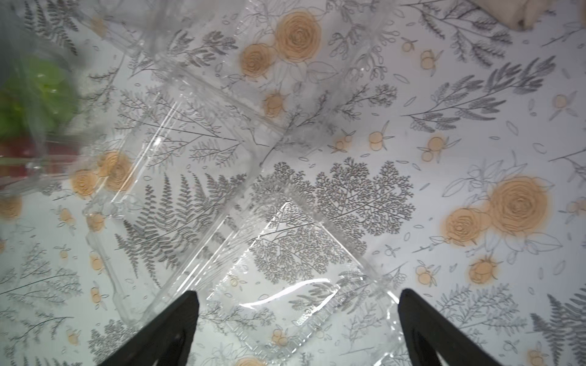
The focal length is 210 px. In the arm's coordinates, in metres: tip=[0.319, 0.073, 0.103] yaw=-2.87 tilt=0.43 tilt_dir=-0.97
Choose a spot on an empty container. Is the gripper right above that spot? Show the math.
Empty container: pixel (286, 253)
Where the gripper would land: (311, 237)
Error right in the image ≈ -0.024 m
Error up in the image ≈ -0.015 m
Image right, in the arm's axes = (cos(yaw), sin(yaw)) = (cos(-2.87), sin(-2.87)) = (-0.963, -0.268)
Image up, in the arm's axes = (-sin(yaw), cos(yaw)) = (0.268, -0.963)
Move = error right × image right + error up × image up = -0.024 × (-0.963, -0.268) + (-0.015) × (0.268, -0.963) = (0.019, 0.021) m
Goal = tip + move = (0.319, 0.073) + (0.019, 0.021) = (0.338, 0.094) m
Distance to move = √(0.019² + 0.021²) = 0.028 m
Lined up (within 0.02 m)? 0.028 ≥ 0.02, so no
